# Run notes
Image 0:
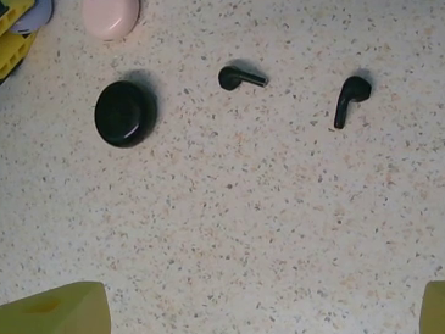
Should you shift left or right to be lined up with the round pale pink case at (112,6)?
left
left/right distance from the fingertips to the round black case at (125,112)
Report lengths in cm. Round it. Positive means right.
-9
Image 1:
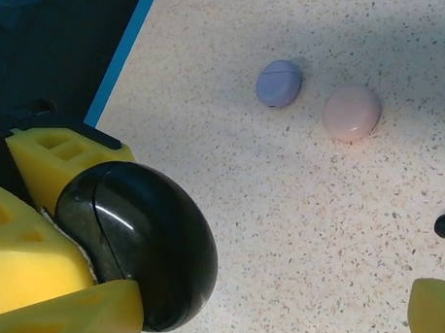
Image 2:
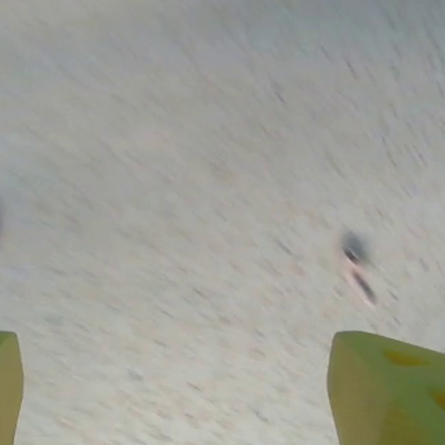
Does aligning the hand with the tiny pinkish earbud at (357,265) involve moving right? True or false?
true
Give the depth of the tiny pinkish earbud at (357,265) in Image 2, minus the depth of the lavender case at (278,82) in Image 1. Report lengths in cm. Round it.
-7
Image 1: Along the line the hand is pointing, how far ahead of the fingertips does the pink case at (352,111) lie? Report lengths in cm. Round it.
23
